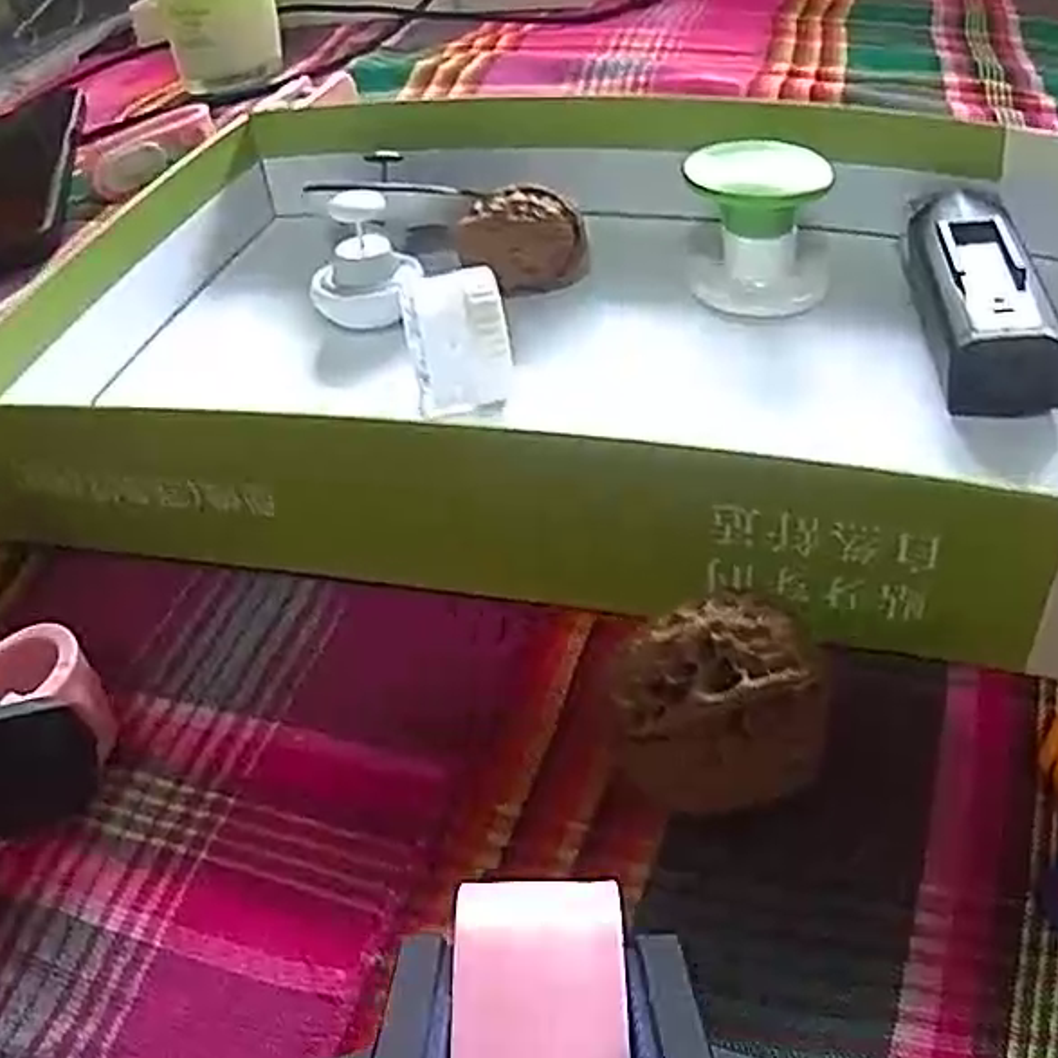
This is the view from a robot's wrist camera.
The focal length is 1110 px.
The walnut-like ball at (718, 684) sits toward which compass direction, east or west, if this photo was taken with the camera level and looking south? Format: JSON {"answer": "west"}
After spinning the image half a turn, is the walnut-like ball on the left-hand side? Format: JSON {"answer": "yes"}
